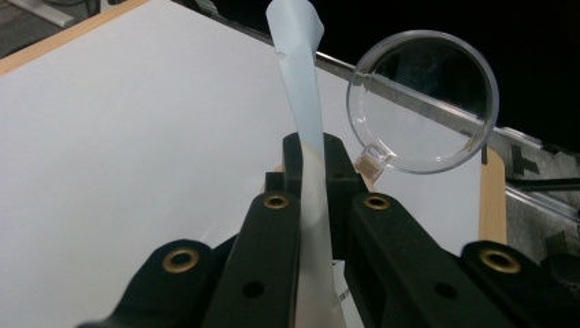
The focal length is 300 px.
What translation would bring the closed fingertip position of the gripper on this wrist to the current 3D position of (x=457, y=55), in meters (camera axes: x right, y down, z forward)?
(0.078, -0.049, 0.037)

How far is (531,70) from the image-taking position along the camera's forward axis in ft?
3.490

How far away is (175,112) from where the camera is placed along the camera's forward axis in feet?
1.047

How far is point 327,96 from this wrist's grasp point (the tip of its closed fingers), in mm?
295

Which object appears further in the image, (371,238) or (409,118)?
(409,118)

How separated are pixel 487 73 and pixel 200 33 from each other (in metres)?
0.375

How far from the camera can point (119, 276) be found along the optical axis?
21.8cm

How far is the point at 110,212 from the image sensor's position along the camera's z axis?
24.4 cm

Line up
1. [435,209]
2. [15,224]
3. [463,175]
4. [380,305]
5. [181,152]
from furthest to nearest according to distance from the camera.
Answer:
[463,175] → [435,209] → [181,152] → [15,224] → [380,305]

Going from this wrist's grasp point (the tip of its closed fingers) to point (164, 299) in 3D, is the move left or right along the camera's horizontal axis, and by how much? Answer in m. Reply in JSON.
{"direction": "left", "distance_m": 0.026}

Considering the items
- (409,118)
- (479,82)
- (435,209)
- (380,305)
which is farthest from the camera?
(435,209)

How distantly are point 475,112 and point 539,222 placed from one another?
150.9 cm

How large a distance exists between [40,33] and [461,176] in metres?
1.649

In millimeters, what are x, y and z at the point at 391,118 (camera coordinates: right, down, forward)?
(62, -28, 180)

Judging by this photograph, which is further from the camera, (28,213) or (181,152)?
(181,152)

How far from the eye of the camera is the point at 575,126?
1219 mm

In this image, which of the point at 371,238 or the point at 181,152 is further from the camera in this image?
the point at 181,152

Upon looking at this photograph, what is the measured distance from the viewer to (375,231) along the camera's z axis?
0.219 feet

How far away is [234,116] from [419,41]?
222 millimetres

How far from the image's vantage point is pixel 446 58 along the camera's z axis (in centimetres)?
15.1

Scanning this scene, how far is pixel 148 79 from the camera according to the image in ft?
1.114

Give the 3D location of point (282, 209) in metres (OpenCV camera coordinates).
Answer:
(-0.002, 0.011, 0.075)

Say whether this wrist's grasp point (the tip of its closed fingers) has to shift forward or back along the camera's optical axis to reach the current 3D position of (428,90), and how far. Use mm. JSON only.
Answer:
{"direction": "forward", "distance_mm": 59}

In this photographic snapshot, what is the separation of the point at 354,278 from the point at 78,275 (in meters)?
0.223

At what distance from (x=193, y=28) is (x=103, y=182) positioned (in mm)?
261

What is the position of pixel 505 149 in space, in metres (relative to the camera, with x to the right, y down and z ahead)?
(1.086, -0.074, 1.484)

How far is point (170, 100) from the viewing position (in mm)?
328
